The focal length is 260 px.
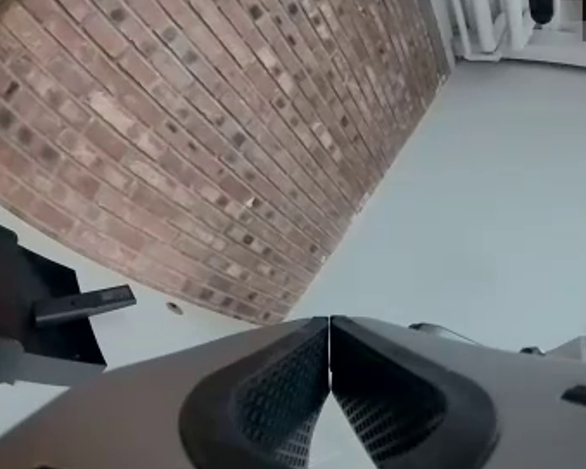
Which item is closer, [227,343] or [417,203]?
[227,343]

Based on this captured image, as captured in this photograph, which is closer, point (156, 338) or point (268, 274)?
point (156, 338)

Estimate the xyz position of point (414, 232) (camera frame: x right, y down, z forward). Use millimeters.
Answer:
(511, 2, 1041)

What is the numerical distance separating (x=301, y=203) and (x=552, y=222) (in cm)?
98.4

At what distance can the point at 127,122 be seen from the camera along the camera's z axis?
1.818ft

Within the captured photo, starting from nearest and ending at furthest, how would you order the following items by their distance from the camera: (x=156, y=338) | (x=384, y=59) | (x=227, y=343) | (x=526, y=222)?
(x=227, y=343), (x=156, y=338), (x=526, y=222), (x=384, y=59)

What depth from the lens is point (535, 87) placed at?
36.32 inches

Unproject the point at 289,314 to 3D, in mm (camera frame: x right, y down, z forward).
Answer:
(-19, 371, 1220)

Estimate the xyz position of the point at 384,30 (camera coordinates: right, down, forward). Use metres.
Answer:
(0.373, -0.860, 0.856)

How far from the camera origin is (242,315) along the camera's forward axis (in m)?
1.054

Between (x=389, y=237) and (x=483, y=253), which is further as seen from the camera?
(x=389, y=237)

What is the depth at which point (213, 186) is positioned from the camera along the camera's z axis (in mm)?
760

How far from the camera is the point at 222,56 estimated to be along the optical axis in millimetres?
600

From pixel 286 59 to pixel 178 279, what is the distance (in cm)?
77.0

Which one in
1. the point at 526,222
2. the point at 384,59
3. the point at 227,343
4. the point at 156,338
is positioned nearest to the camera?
the point at 227,343

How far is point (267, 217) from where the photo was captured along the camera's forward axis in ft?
3.032

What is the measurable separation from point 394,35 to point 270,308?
1.337m

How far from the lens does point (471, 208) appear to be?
933 millimetres

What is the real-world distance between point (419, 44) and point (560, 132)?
83.7 centimetres

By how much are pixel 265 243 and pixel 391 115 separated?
828mm

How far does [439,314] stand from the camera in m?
0.855

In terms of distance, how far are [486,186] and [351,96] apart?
69.9 centimetres

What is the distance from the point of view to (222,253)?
880mm
